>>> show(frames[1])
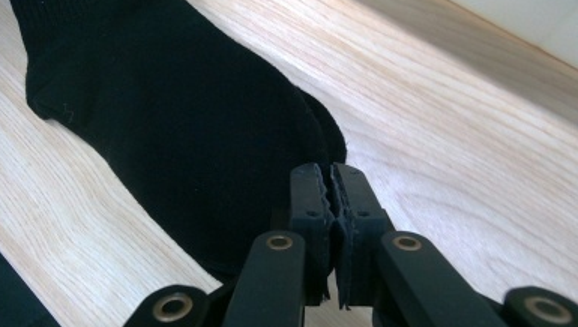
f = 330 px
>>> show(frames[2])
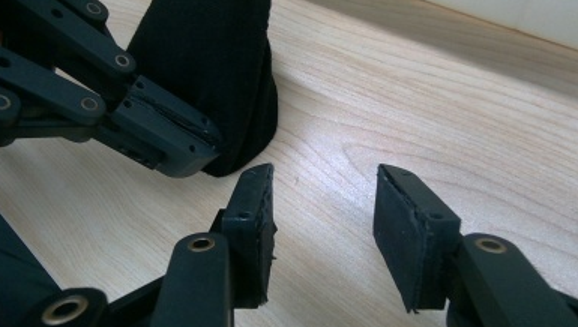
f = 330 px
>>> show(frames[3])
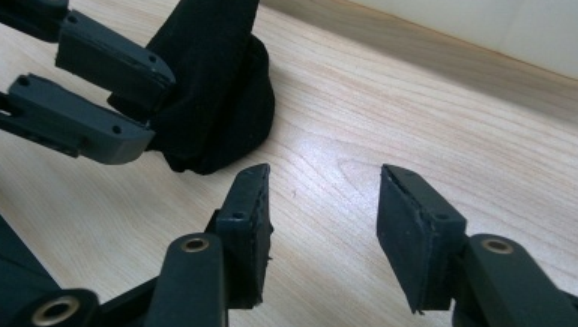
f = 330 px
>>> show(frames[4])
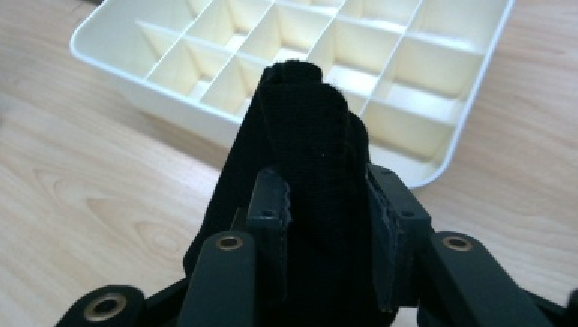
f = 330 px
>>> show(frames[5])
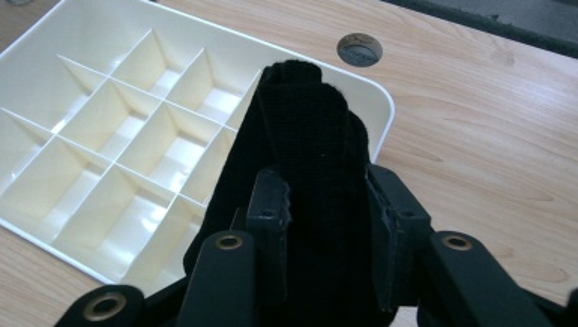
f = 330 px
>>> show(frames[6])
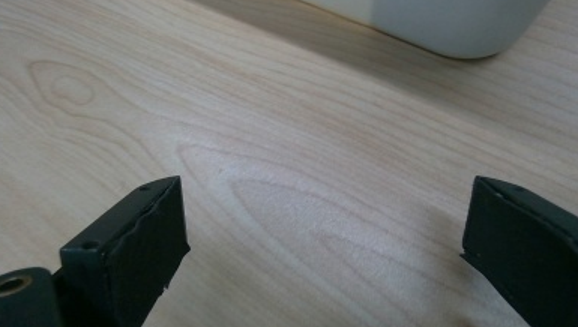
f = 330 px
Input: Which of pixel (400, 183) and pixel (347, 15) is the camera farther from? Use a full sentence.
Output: In this photo, of pixel (400, 183) and pixel (347, 15), the more distant one is pixel (347, 15).
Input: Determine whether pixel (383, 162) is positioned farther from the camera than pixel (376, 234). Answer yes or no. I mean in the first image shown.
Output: Yes
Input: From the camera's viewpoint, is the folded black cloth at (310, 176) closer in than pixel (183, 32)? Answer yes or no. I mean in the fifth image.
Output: Yes
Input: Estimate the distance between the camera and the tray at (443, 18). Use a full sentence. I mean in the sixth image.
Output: The tray at (443, 18) has a depth from the camera of 11.5 centimetres.
